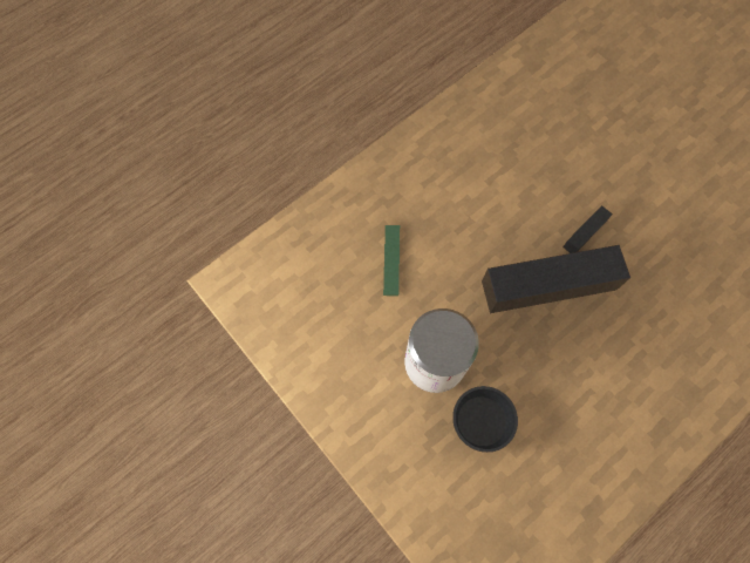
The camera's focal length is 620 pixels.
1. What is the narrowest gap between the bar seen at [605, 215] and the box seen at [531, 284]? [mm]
12
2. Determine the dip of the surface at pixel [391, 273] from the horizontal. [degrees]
0
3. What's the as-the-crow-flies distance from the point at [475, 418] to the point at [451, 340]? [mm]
130
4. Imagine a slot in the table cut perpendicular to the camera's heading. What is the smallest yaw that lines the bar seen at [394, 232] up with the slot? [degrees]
88
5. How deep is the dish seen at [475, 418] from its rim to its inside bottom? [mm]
23
